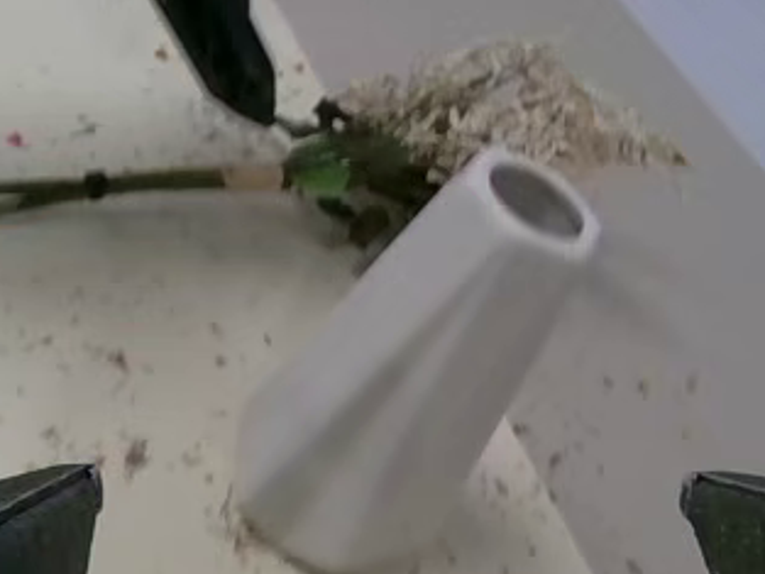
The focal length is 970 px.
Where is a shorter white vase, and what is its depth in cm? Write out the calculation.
Position in the image: (360, 443)
Opposite edges: (293, 559), (514, 159)
Apparent size = √((514 - 293)² + (559 - 159)²) = 457 px
Real size ≈ 14.2 cm
Depth = focal length × real size / apparent size = 970 × 14.2 / 457 = 30.1 cm
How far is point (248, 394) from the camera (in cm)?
36.5
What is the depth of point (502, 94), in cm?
44.3
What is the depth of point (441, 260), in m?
0.25
